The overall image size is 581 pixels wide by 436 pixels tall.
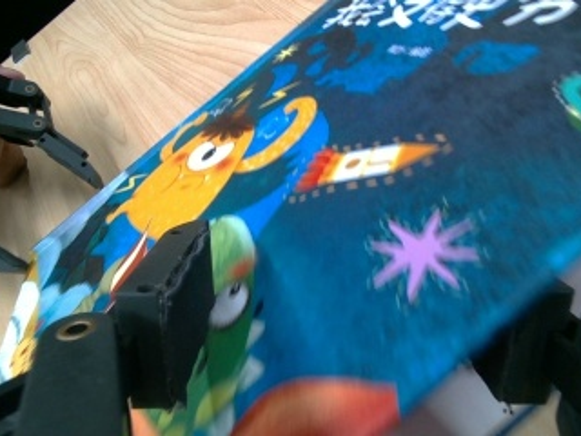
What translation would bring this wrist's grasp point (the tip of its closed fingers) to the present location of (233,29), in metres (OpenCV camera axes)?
(-0.051, -0.143, 0.174)

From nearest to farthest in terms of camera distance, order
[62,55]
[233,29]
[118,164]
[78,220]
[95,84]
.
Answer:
[78,220] < [118,164] < [233,29] < [95,84] < [62,55]

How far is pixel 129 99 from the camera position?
29.6cm

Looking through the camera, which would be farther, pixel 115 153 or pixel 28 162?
pixel 28 162

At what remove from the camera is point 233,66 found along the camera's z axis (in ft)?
0.859

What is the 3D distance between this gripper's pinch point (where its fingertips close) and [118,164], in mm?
193

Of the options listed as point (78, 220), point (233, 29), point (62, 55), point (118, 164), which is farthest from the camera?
point (62, 55)

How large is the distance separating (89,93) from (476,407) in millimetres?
346

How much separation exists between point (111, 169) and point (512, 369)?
0.250m

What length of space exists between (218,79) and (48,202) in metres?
0.144

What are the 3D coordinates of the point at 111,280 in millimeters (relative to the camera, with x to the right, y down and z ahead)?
(-78, 27, 173)

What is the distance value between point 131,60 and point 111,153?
0.351 ft

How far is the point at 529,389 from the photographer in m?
0.075

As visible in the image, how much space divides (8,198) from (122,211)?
0.502ft

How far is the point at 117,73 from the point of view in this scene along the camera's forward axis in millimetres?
325

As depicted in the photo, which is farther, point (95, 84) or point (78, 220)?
point (95, 84)

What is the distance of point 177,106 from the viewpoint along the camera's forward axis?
0.868 feet

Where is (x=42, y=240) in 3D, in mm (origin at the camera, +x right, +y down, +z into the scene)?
(-154, 14, 244)

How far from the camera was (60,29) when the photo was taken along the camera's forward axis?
43.7 centimetres

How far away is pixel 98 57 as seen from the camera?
0.357 meters

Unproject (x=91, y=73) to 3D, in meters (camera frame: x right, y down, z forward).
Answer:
(-0.174, -0.127, 0.345)

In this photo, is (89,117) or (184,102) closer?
(184,102)

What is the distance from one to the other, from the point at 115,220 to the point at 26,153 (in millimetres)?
178

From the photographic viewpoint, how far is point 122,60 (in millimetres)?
335

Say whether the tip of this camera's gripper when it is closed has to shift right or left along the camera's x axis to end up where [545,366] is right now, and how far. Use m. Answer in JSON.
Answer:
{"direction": "right", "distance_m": 0.038}

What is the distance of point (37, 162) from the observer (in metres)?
0.304
